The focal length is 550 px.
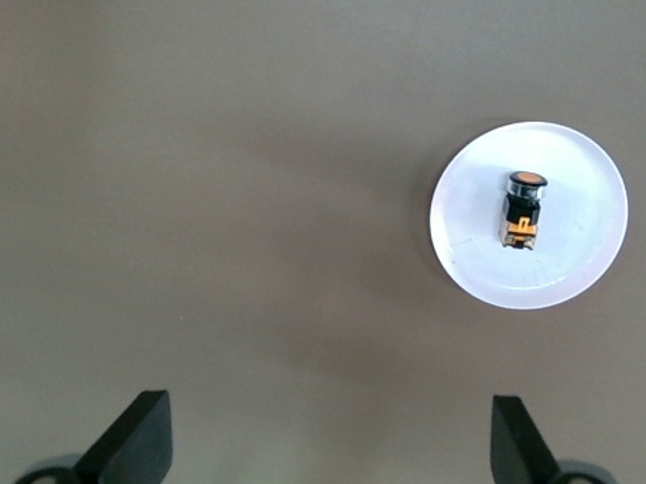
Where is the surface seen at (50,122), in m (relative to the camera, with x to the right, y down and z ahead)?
(-0.272, -0.121, 0.565)

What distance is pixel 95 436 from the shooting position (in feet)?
2.231

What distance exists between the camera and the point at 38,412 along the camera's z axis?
0.683 metres

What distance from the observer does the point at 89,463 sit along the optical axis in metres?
0.124

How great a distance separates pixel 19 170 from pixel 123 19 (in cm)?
19.6

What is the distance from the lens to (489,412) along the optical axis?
593 millimetres

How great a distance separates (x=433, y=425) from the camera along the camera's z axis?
1.996ft

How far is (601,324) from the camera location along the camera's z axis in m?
0.542

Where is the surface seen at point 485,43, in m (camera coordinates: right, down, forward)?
(0.147, -0.181, 0.476)

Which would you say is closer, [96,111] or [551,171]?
[551,171]

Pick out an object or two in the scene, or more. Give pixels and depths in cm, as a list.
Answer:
- pink plate (583, 263): 52.1 cm
- orange switch (526, 208): 47.8 cm

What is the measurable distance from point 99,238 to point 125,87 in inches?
6.40

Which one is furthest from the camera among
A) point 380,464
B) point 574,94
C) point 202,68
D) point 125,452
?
point 380,464

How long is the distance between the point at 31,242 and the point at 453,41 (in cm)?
48.3

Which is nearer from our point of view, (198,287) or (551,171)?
(551,171)

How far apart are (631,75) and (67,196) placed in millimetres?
567

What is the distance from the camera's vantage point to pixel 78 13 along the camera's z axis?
0.526 meters

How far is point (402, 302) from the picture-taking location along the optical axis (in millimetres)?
568
